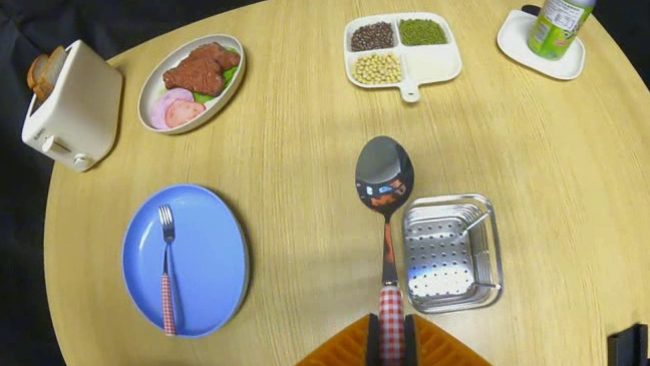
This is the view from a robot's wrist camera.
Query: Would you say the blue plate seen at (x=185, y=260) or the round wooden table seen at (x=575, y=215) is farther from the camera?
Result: the blue plate
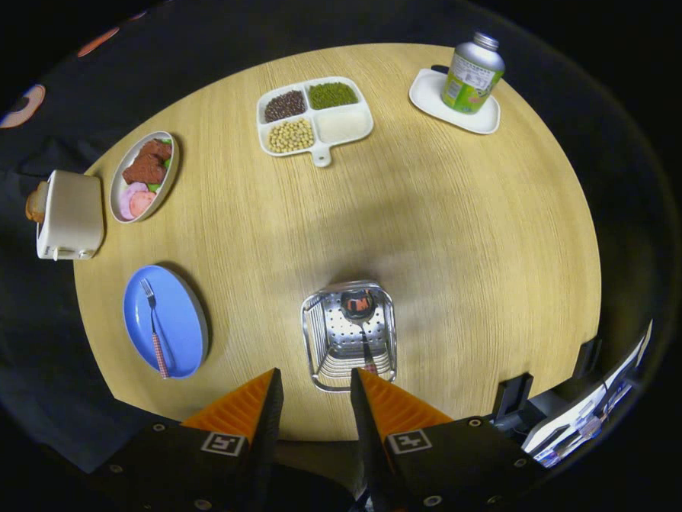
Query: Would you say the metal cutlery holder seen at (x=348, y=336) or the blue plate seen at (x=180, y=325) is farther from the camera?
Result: the blue plate
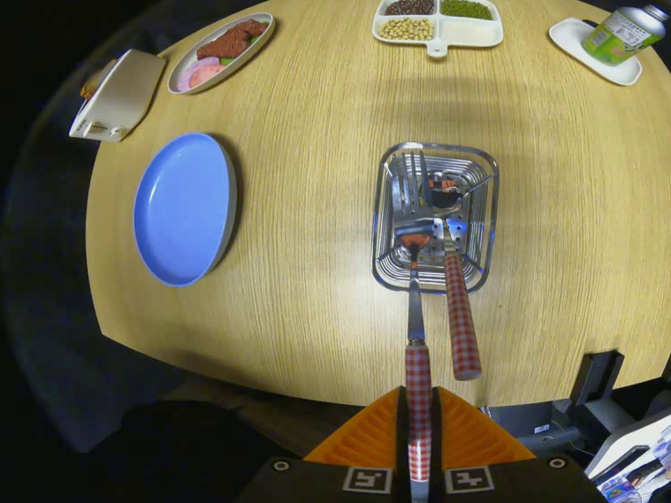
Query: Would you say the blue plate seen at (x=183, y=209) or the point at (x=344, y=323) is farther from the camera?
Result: the blue plate seen at (x=183, y=209)
